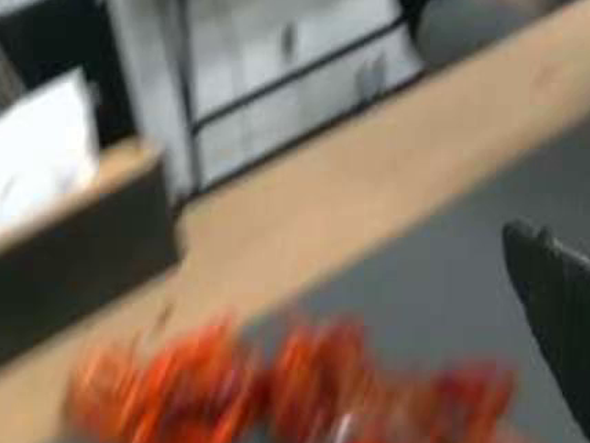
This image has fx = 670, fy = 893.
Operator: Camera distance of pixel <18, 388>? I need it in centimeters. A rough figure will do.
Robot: It's roughly 48cm from the lens.
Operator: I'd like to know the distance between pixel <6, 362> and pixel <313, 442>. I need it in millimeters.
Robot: The distance is about 290mm.
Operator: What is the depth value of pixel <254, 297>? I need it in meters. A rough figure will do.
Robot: 0.50m, roughly.
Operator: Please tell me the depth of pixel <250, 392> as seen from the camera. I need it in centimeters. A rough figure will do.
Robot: About 39cm.
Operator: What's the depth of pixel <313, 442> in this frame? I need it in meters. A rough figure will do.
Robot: It's 0.35m away.
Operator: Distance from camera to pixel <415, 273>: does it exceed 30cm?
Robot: Yes
